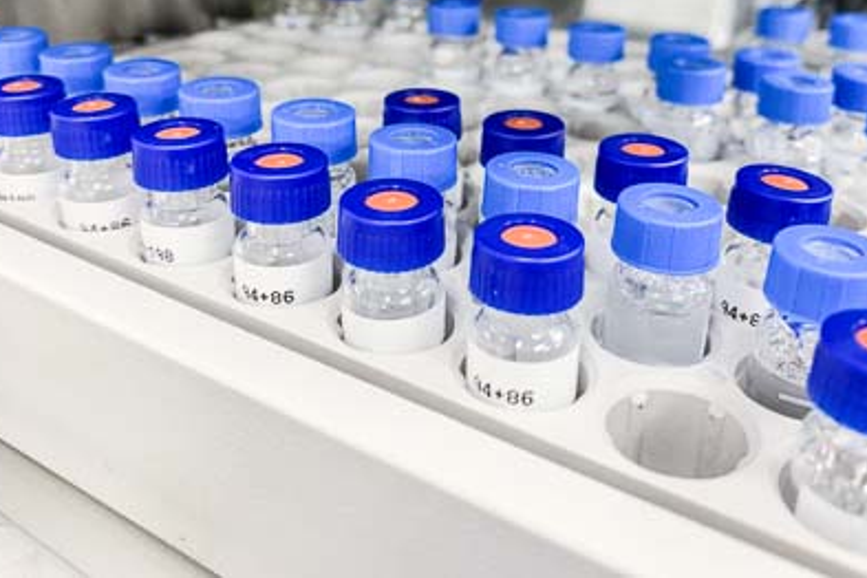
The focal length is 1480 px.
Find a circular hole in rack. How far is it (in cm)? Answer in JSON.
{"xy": [678, 433], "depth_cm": 14.3}
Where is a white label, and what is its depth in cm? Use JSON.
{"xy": [863, 528], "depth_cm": 11.8}
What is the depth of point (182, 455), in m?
0.143
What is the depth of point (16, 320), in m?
0.154
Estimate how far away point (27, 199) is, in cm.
17.0
